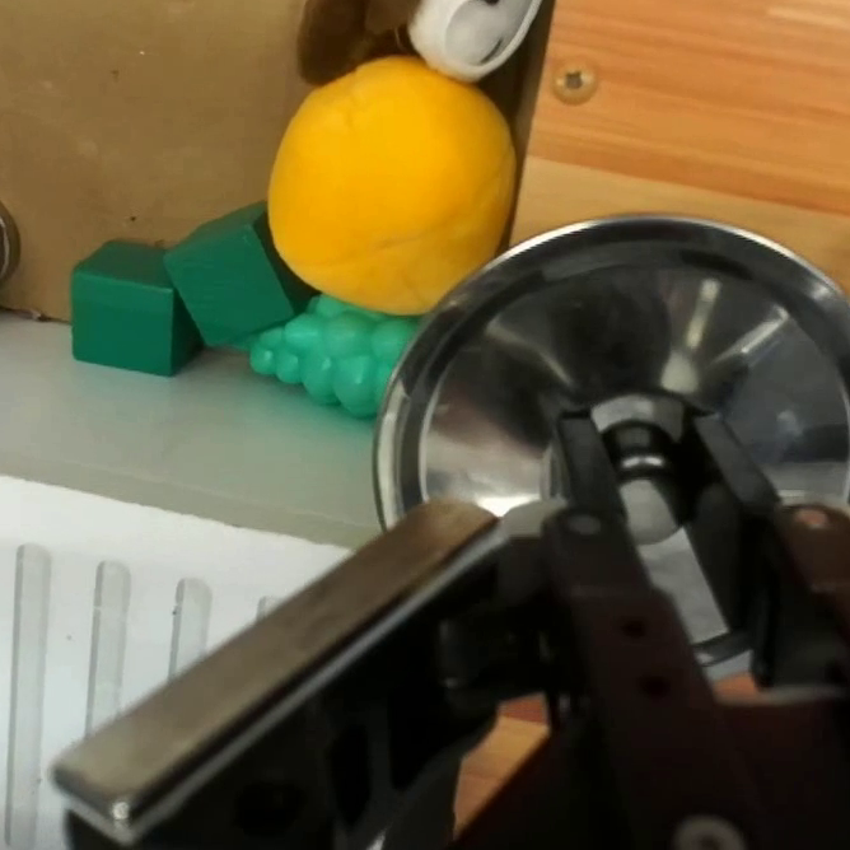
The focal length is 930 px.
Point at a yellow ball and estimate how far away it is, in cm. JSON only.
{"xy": [392, 171], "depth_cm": 21.4}
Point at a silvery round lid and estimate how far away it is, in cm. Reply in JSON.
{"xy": [636, 313], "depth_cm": 17.1}
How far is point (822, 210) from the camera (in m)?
0.174
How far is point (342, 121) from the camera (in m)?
0.217
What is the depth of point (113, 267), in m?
0.273
